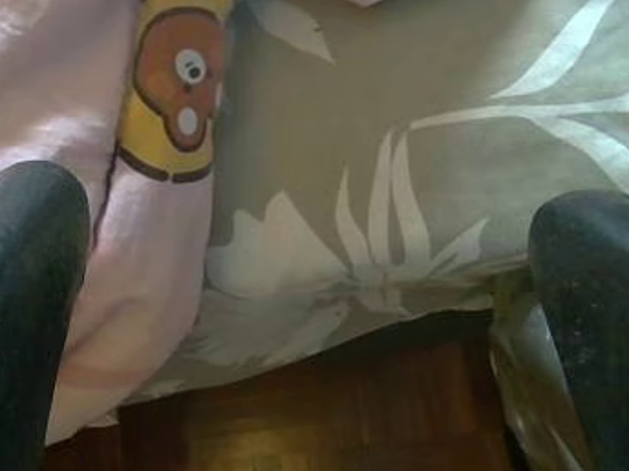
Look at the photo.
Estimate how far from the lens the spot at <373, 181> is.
279 millimeters
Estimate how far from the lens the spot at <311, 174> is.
280 millimeters
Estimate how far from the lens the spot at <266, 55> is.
277 millimeters
